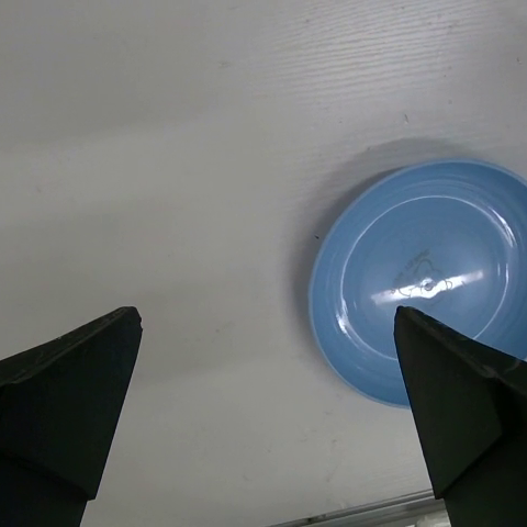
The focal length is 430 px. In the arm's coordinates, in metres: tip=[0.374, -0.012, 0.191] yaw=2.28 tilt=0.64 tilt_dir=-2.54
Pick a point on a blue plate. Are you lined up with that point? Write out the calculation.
Blue plate: at (438, 280)
Where the gripper would land if lowered vertically: (254, 233)
Gap right in the picture ≈ 0.144 m
Gap up in the picture ≈ -0.042 m
Picture right, in the arm's axes = (cos(yaw), sin(yaw)) = (cos(2.28), sin(2.28)) = (-0.651, 0.759)
Picture up, in the arm's axes = (-sin(yaw), cos(yaw)) = (-0.759, -0.651)
Move = gap right × picture right + gap up × picture up = 0.144 × (-0.651, 0.759) + (-0.042) × (-0.759, -0.651) = (-0.062, 0.137) m
Target = tip + move = (0.374, -0.012) + (-0.062, 0.137) = (0.312, 0.125) m
Length of the move = √((-0.062)² + 0.137²) = 0.150 m
Lined up (within 0.02 m)? 0.150 ≥ 0.02, so no
